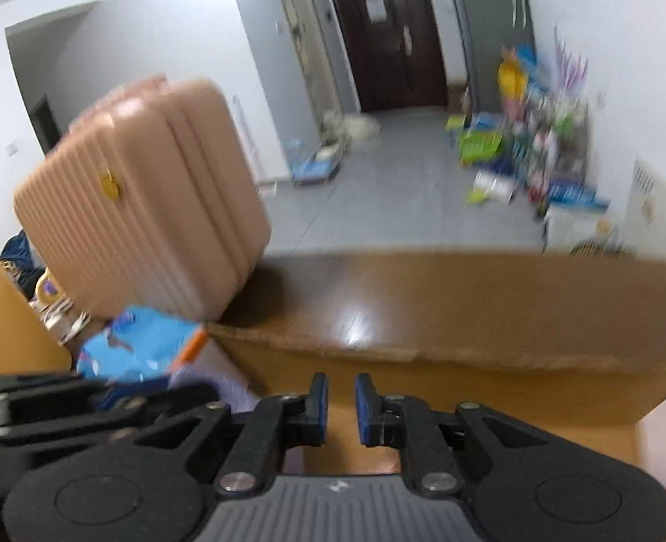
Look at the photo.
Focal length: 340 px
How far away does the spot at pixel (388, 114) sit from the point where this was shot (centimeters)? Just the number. 393.9
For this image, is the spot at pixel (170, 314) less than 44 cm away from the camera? Yes.
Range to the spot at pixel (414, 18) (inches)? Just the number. 124.0
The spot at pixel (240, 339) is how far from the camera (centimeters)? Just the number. 21.6
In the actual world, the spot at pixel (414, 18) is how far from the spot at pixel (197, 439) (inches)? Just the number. 174.9
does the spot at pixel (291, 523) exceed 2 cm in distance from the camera Yes.
